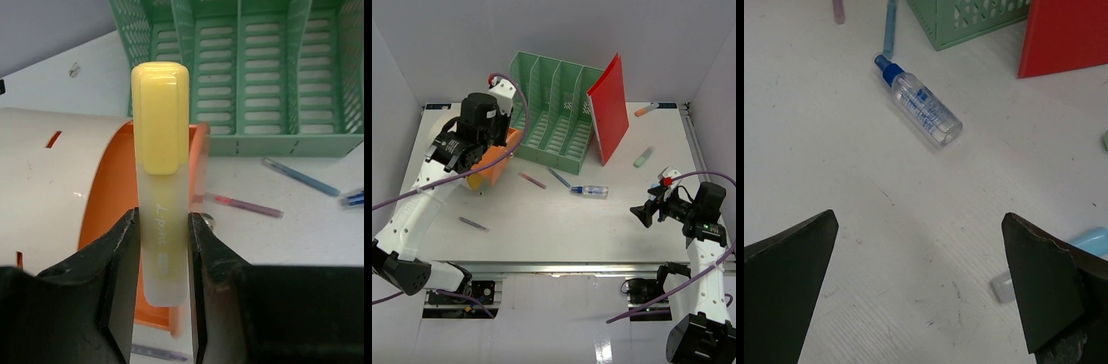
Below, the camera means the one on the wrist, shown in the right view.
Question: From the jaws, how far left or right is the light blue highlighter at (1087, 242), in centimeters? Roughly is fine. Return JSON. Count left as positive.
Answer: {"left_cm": -15}

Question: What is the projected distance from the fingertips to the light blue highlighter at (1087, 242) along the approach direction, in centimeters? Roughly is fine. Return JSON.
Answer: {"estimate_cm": 5}

